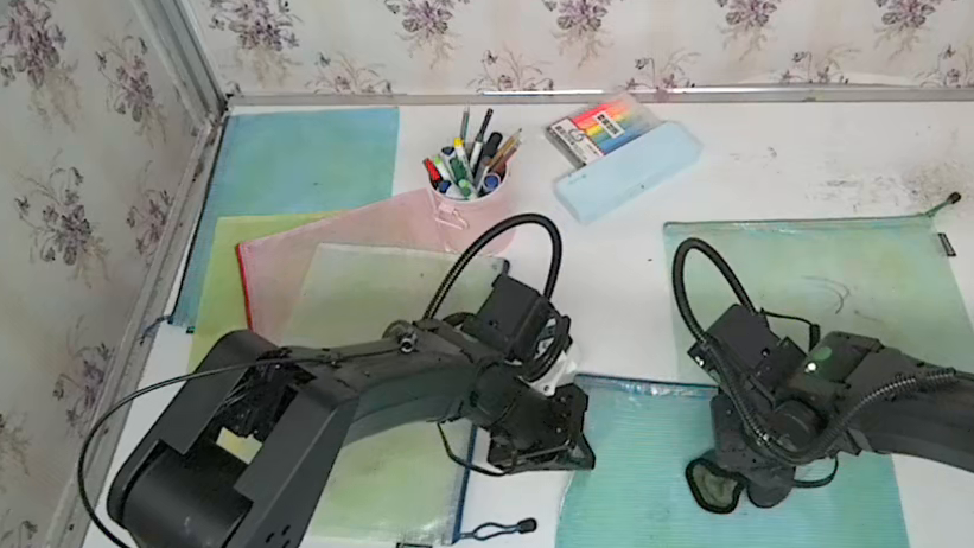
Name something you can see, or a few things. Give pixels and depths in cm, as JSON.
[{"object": "blue mesh document bag", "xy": [266, 164], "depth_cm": 116.0}]
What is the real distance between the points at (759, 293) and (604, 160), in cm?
26.4
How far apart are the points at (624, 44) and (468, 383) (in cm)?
65.8
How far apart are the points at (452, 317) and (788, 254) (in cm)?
46.5
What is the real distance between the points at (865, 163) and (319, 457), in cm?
87.4
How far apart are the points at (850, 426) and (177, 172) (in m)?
0.965
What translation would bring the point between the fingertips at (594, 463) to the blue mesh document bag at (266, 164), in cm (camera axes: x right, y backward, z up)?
-44.2, -26.9, 31.2
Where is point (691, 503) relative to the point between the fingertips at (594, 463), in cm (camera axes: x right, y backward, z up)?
9.7, 2.1, -3.4
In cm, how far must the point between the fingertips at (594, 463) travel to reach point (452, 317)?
23.7
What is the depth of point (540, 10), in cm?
118.4
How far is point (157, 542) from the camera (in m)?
0.470
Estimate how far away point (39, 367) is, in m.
0.903
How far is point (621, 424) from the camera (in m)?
0.916
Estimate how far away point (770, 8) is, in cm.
119.6
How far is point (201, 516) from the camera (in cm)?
46.4
